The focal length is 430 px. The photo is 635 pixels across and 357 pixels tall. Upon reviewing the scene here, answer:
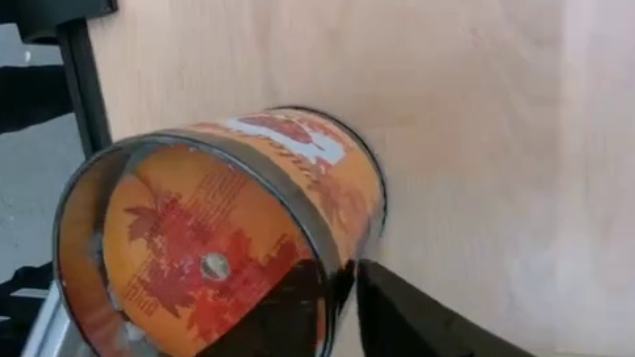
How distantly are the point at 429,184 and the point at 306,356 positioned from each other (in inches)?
4.20

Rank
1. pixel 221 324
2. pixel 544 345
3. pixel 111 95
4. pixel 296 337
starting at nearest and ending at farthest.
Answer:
pixel 296 337, pixel 221 324, pixel 544 345, pixel 111 95

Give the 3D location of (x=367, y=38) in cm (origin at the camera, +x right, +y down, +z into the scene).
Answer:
(1.7, -5.0, 15.7)

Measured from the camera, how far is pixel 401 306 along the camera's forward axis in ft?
0.247

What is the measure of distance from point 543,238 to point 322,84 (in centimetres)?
9.8

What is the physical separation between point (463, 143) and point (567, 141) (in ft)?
0.107

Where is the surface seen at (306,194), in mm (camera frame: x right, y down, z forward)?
(-3, 4, 93)

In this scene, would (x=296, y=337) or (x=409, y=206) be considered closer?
(x=296, y=337)

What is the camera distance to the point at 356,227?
0.367 feet

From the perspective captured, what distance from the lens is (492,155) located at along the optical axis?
0.507 ft

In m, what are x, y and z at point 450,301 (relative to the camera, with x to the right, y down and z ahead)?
(0.052, 0.049, 0.169)

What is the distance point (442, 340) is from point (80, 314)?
0.320 ft

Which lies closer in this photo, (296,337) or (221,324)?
(296,337)

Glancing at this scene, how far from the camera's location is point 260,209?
0.100 metres

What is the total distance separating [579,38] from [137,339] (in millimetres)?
164

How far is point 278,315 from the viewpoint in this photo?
72mm

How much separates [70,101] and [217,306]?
0.483ft

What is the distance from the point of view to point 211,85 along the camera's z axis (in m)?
0.174

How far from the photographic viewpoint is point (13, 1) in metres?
0.183

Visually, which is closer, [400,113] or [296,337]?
[296,337]

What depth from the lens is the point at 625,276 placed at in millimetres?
152

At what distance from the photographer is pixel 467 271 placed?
16.5 centimetres

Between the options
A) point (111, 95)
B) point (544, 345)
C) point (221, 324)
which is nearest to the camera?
point (221, 324)
